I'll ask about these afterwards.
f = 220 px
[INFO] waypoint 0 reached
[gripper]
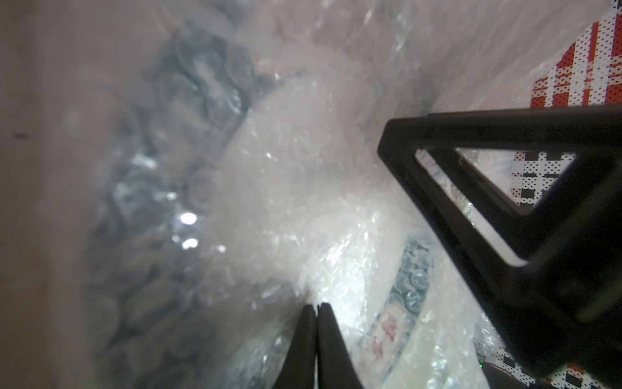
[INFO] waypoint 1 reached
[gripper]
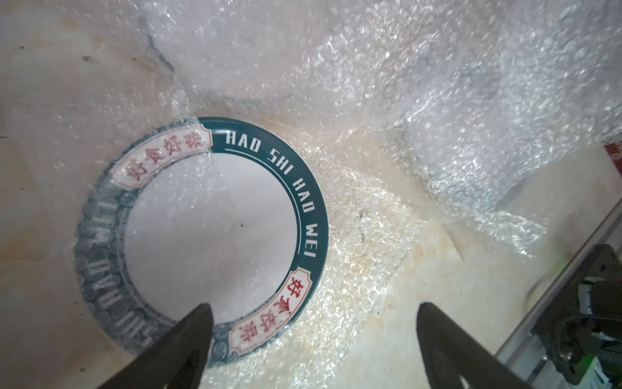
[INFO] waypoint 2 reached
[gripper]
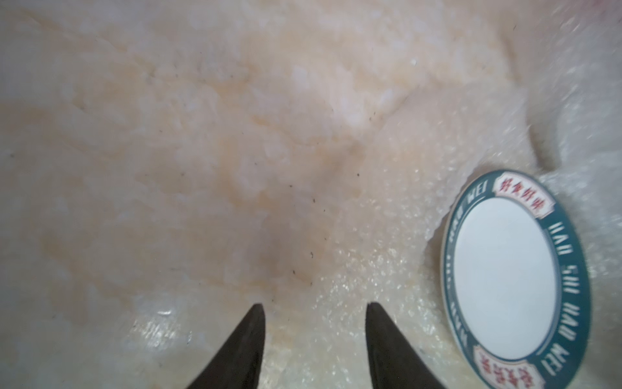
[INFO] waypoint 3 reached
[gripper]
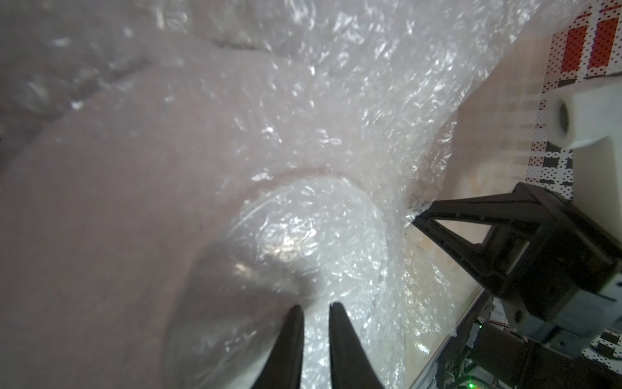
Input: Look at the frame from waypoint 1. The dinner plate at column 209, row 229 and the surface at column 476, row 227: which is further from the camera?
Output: The surface at column 476, row 227
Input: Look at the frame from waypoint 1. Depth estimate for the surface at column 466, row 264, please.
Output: Approximately 10 inches
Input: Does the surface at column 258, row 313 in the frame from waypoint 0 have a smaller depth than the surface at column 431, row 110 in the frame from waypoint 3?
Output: Yes
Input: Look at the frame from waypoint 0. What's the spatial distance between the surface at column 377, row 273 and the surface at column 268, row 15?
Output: Approximately 5 inches
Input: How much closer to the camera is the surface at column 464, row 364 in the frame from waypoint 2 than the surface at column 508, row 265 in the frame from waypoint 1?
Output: 4 inches
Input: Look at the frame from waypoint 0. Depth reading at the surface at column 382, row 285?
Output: Approximately 5 inches
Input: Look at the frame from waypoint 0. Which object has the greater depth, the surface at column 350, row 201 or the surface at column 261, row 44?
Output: The surface at column 350, row 201
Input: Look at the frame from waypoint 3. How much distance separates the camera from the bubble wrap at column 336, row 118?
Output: Approximately 4 inches
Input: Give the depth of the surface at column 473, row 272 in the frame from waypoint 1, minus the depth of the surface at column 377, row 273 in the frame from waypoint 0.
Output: 5 inches
